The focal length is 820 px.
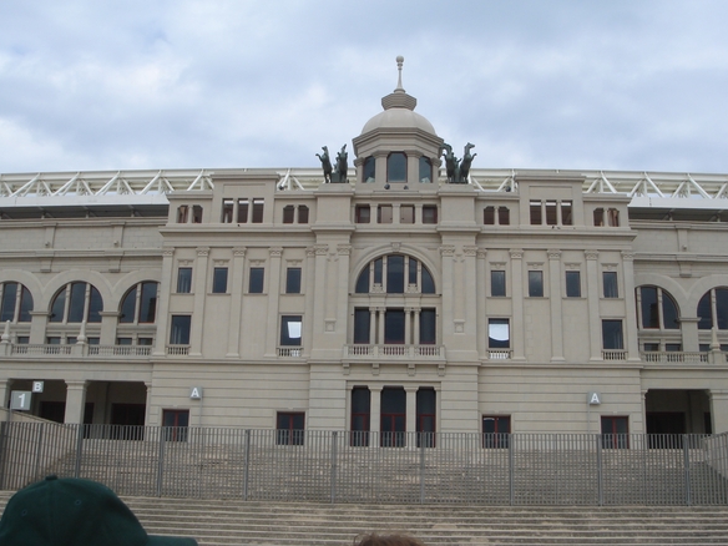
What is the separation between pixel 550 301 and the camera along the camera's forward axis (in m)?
52.5

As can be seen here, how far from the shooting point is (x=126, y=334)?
58.8 metres

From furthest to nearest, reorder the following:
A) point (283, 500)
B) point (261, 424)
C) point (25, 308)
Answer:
point (25, 308) → point (261, 424) → point (283, 500)

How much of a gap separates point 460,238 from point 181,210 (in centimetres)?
1902

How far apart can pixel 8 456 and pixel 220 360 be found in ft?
65.8

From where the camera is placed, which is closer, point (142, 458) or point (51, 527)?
point (51, 527)

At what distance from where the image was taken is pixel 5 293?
60.7 m

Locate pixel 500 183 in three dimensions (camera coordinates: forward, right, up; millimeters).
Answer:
(79217, 13164, 8595)

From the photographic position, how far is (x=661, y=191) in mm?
78895

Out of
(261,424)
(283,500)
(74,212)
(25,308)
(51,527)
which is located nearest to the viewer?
(51,527)

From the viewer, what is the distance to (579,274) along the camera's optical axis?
53187 mm

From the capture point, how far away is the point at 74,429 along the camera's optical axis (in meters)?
34.8

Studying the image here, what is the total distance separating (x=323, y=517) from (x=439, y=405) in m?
21.0

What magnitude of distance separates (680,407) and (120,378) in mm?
37355

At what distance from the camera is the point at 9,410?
33.7 meters

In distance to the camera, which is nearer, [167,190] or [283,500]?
[283,500]

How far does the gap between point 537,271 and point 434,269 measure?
6.76m

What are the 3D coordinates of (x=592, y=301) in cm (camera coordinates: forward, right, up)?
(5230, 1458, -179)

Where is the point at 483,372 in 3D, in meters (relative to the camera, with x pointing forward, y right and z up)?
(51.14, 7.42, -6.17)

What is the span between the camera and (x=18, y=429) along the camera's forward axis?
33014 millimetres

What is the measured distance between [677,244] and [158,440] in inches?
1594

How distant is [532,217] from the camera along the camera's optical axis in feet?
179

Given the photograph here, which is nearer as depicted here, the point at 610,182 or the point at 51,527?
the point at 51,527
